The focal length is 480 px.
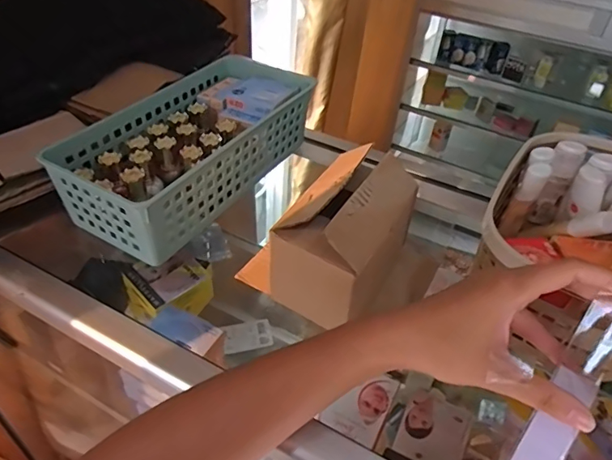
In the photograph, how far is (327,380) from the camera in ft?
0.990

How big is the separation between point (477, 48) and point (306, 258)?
1.527 meters

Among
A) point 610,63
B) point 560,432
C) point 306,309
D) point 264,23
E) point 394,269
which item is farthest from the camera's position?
point 264,23

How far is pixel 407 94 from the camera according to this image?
1.986 meters

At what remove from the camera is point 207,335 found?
1.758ft

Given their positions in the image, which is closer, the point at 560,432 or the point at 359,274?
the point at 560,432

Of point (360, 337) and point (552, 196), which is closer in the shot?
point (360, 337)

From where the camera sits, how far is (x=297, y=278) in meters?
0.381

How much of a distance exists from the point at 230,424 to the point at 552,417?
19.4cm

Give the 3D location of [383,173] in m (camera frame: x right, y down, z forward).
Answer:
(0.066, -0.048, 0.407)

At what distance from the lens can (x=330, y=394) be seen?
30.9 centimetres

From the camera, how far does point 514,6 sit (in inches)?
65.04

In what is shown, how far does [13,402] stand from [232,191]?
72.8 centimetres

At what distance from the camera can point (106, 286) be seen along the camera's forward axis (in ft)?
2.421

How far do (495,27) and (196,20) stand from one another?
143.1 centimetres

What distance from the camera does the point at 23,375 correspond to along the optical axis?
90.0 cm

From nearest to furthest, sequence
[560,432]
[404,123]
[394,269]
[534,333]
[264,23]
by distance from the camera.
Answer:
1. [560,432]
2. [534,333]
3. [394,269]
4. [264,23]
5. [404,123]

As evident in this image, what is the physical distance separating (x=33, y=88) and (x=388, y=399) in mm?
543

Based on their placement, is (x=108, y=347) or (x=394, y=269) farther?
(x=394, y=269)

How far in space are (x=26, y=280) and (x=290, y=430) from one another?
11.67 inches

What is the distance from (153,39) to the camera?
62.5cm

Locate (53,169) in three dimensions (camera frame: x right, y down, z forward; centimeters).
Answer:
(-22.7, -5.4, 42.9)

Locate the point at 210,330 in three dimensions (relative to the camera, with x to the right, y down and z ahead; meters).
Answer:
(-0.108, 0.114, 0.541)
